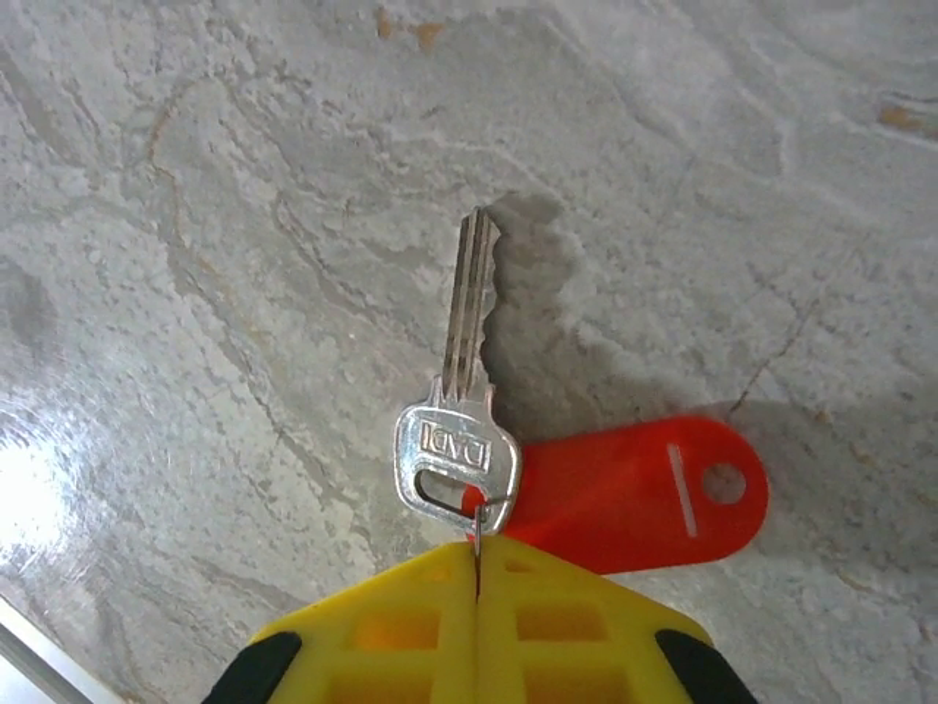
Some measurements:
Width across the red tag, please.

2.3 centimetres

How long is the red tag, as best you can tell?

4.0 centimetres

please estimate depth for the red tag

9.2 centimetres

